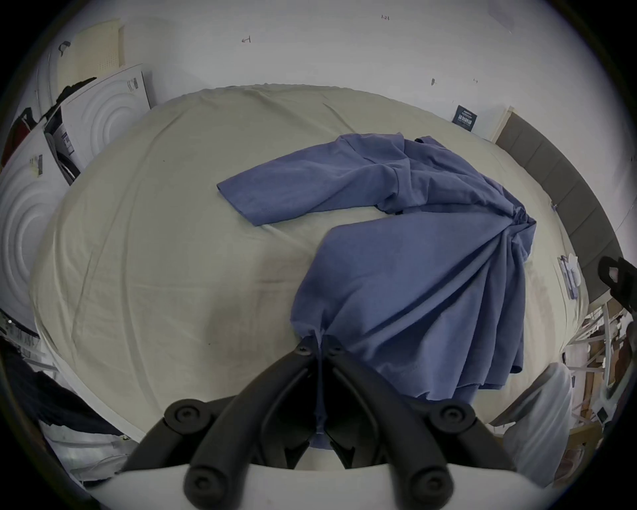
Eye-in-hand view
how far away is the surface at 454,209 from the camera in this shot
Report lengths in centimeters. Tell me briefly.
20.2 centimetres from the camera.
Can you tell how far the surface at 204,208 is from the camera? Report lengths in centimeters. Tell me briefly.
Looks like 18.2 centimetres.
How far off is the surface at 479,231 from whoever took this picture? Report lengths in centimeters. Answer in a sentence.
The depth is 17.2 centimetres.
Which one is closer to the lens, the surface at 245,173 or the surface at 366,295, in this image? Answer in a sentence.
That's the surface at 366,295.
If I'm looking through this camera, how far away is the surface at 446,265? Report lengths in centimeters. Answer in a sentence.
Its depth is about 15.6 centimetres.
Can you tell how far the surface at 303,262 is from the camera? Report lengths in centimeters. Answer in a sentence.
Its depth is about 16.2 centimetres.
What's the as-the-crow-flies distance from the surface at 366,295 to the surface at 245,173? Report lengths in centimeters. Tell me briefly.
About 18.4 centimetres.
